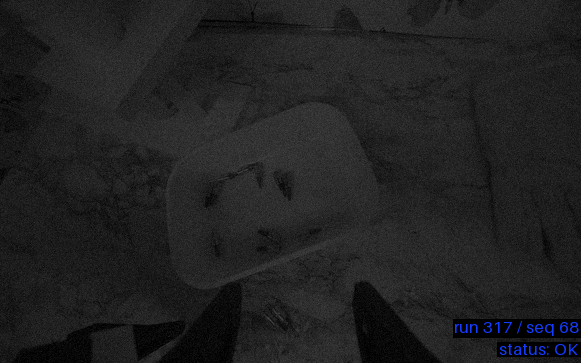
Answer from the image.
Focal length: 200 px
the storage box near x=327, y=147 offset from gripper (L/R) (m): right by 0.051
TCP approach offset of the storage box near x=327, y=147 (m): 0.233
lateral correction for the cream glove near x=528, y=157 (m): right by 0.286
